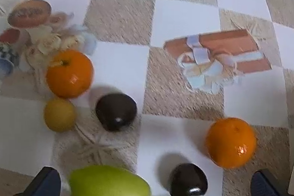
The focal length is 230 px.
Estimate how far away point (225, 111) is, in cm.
18.4
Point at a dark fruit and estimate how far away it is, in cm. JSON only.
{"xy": [188, 185], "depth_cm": 14.3}
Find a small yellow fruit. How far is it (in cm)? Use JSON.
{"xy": [59, 113], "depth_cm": 15.2}
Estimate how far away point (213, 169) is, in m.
0.167
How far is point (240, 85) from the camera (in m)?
0.193
